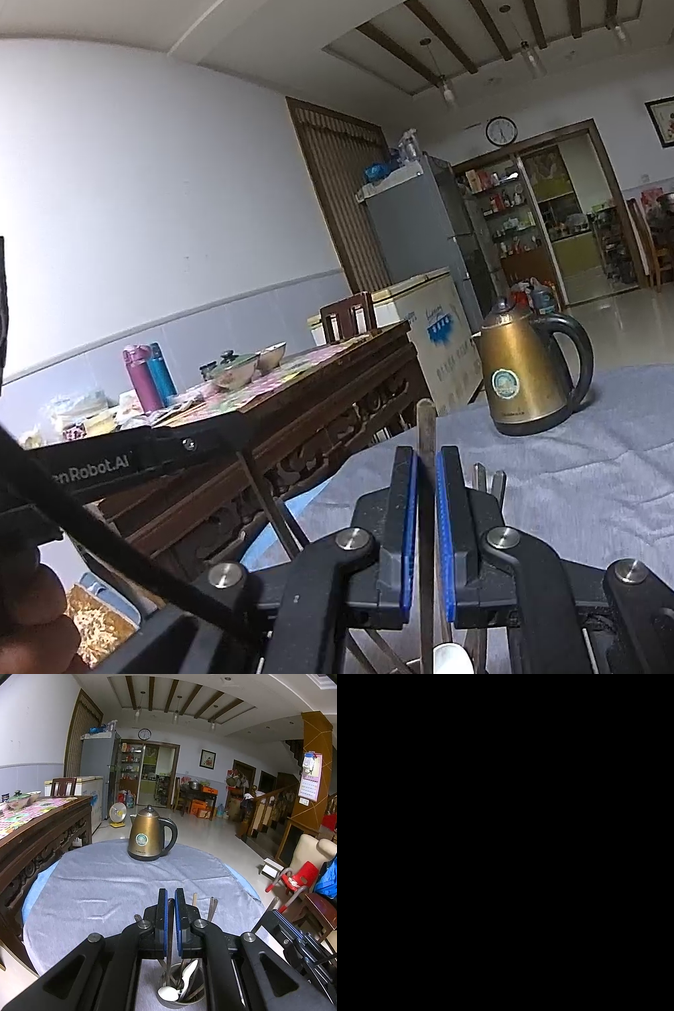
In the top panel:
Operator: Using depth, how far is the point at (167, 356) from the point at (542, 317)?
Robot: 1519 mm
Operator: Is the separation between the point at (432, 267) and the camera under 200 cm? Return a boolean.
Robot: false
